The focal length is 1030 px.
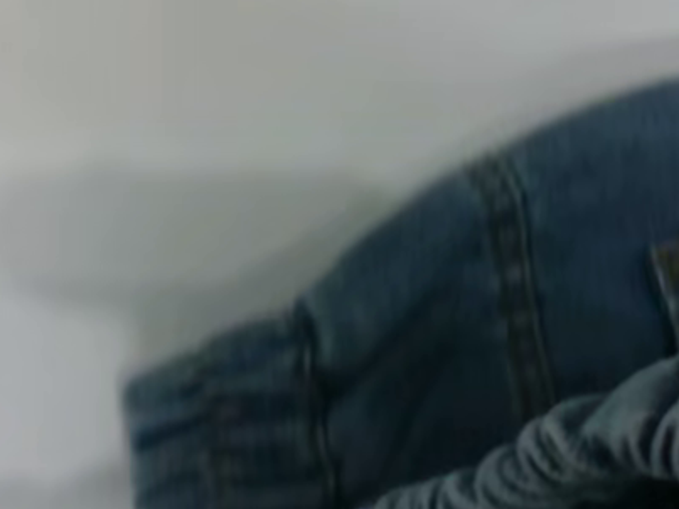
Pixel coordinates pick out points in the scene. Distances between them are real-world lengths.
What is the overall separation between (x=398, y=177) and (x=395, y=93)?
2.1 cm

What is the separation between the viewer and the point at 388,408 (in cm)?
24.4

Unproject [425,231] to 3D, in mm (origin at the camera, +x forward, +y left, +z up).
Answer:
(255, -21, 6)

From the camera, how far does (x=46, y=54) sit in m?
0.246

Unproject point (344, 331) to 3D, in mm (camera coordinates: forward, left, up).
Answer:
(246, -1, -18)

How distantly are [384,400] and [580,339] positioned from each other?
52mm

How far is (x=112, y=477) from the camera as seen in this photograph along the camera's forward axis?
236mm

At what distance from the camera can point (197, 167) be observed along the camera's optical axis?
249 mm

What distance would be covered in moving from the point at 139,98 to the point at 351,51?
5.3 centimetres

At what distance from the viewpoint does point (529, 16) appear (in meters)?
0.269

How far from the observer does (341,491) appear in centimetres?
23.7

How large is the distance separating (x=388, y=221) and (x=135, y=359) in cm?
7.0

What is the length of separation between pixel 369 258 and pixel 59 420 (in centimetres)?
8.2

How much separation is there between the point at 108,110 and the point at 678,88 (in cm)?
14.5

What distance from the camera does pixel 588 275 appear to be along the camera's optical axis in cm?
25.9

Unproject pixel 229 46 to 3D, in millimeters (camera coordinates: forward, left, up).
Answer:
(254, 26, 50)

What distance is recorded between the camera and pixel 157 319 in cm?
24.2

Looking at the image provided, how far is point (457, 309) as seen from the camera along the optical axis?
252 mm
